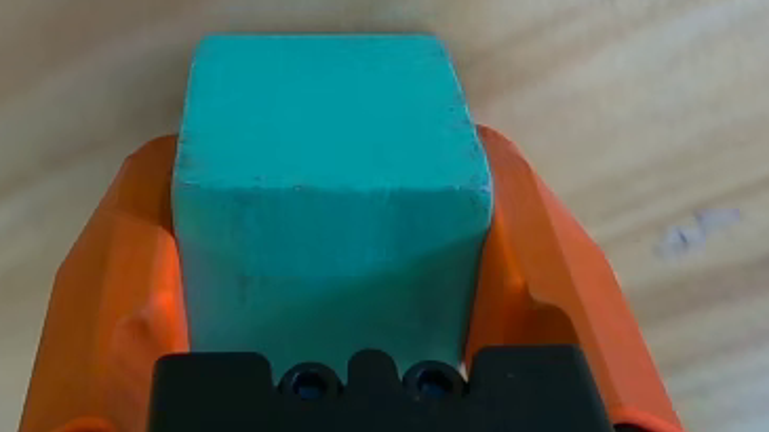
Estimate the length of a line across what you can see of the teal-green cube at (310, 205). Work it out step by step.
Physical size ≈ 4.1 cm
Edges: (173, 205), (491, 205)
Size in pixels = 491 − 173 = 318 px
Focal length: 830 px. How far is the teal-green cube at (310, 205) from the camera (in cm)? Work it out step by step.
Depth = focal length × physical size / size in pixels = 830 × 4.1 / 318 = 10.7 cm
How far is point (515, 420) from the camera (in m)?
0.07
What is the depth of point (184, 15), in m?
0.14
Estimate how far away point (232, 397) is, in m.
0.07
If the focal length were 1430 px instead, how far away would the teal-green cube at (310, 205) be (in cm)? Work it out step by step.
Depth = focal length × physical size / size in pixels = 1430 × 4.1 / 318 = 18.4 cm
